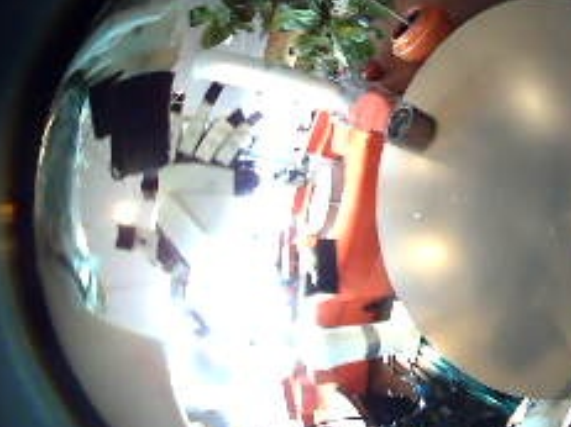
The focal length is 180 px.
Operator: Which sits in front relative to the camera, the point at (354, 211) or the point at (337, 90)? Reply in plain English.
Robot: Comparing how far the point at (354, 211) and the point at (337, 90) are from the camera, the nearer is the point at (337, 90).
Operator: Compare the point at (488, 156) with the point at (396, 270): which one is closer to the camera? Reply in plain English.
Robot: In the comparison between the point at (488, 156) and the point at (396, 270), the closer to the camera is the point at (488, 156).
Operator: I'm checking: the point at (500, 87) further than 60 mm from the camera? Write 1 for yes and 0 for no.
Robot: 1
